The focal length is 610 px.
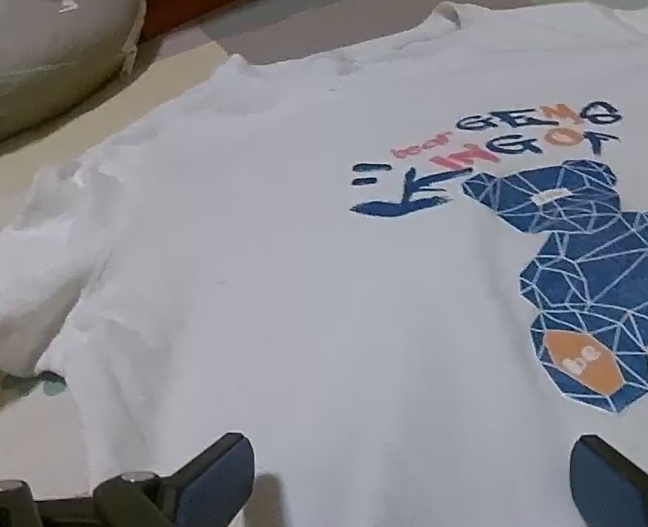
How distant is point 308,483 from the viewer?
15.5 centimetres

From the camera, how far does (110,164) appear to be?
31.9 cm

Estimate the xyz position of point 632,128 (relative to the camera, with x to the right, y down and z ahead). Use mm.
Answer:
(147, -68, 261)

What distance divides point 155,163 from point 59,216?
6.0 cm

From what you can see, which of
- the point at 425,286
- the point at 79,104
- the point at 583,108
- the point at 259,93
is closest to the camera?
the point at 425,286

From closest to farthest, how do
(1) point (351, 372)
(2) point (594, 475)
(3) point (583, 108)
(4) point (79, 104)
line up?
(2) point (594, 475), (1) point (351, 372), (3) point (583, 108), (4) point (79, 104)

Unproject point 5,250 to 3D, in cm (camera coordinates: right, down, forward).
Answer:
(-17.0, -0.9, 29.1)

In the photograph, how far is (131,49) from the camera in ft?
1.439

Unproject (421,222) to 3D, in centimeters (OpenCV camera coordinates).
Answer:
(3.7, -1.6, 23.2)

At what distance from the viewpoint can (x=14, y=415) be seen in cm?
20.3

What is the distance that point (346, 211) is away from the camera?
25.0cm

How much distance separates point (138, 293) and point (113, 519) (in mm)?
154

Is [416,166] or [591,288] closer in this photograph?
[591,288]

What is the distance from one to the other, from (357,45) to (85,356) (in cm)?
27.4

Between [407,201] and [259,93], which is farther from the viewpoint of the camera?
[259,93]

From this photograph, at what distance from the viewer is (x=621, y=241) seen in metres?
0.203

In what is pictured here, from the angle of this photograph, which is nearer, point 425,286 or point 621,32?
point 425,286

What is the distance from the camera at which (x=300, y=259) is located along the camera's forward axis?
0.232 metres

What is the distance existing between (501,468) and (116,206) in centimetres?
22.3

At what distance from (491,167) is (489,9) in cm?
24.7

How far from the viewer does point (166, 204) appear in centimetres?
28.1

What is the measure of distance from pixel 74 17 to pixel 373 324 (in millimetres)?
372

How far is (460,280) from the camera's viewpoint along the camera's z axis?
203 mm
